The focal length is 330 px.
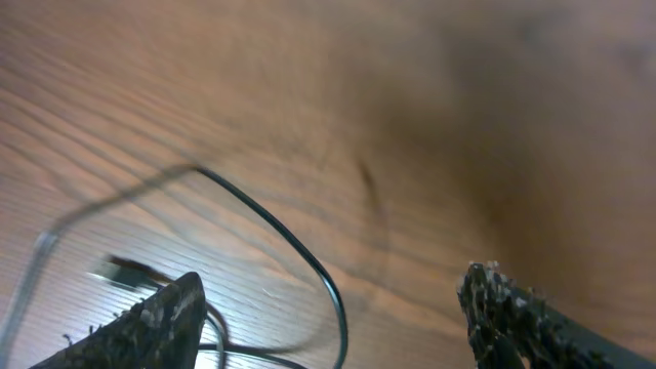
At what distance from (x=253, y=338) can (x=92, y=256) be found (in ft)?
0.419

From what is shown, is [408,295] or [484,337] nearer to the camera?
[484,337]

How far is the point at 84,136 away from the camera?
0.239 metres

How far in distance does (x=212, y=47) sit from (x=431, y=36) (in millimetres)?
171

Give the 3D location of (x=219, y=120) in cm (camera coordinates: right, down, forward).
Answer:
(-7.8, -4.7, 24.7)

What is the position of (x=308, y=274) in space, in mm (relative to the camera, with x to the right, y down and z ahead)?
(-12, 67, 243)

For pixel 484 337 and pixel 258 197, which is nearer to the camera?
pixel 484 337

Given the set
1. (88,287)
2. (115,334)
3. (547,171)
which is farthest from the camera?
(547,171)

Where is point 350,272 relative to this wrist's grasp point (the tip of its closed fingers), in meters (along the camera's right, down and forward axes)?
(0.019, 0.031, 0.151)

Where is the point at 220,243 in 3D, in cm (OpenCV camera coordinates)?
(-7.5, 4.4, 24.0)

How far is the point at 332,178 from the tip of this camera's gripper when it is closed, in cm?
16.0

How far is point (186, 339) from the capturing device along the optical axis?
8.4cm

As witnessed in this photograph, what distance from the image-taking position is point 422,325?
0.246 meters

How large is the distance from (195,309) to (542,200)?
26.9cm

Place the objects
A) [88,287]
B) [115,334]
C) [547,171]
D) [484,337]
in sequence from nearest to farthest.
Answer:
1. [115,334]
2. [484,337]
3. [88,287]
4. [547,171]

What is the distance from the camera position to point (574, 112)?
26.8cm

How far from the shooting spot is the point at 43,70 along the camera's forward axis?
24.0cm

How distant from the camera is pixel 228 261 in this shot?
9.43 inches

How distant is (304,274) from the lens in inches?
9.56

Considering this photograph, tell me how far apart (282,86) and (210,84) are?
54 millimetres

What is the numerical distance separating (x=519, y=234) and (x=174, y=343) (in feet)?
0.845

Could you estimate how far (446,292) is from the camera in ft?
0.818

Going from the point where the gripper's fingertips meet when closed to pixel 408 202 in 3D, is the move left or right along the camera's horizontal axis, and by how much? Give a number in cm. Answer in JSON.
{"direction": "right", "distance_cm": 6.4}

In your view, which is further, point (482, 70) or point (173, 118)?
point (482, 70)

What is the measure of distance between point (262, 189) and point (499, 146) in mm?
187

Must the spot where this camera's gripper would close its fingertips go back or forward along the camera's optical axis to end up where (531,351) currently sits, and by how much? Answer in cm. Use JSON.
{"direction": "back", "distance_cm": 3.0}

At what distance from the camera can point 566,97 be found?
269mm
